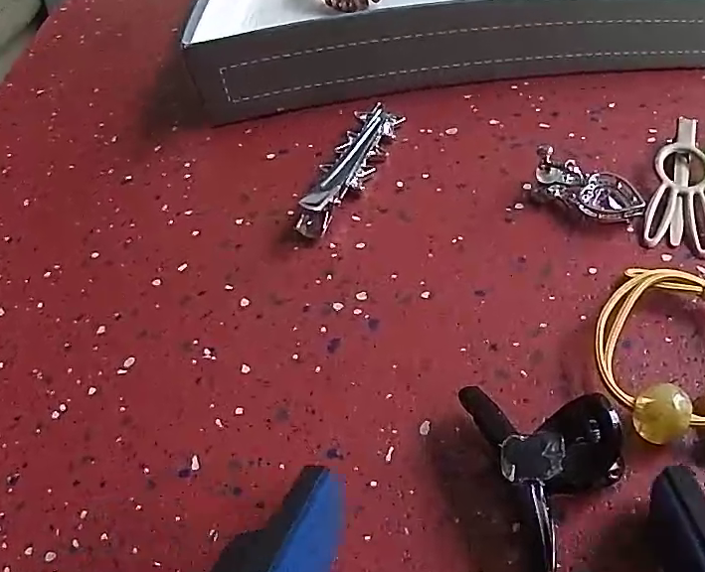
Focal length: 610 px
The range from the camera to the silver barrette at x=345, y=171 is one hundred eighty-six millimetres.
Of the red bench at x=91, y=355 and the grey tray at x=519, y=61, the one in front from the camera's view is the red bench.
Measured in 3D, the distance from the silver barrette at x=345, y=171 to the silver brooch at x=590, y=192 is seventy-three millimetres.
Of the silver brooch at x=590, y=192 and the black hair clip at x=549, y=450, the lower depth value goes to the black hair clip.
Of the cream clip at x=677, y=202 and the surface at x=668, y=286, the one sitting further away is the cream clip at x=677, y=202.
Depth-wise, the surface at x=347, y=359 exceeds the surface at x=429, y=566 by thirty-seven millimetres.
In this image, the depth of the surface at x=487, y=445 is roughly one hundred twenty-nine millimetres.
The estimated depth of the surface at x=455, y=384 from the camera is one hundred forty-one millimetres.
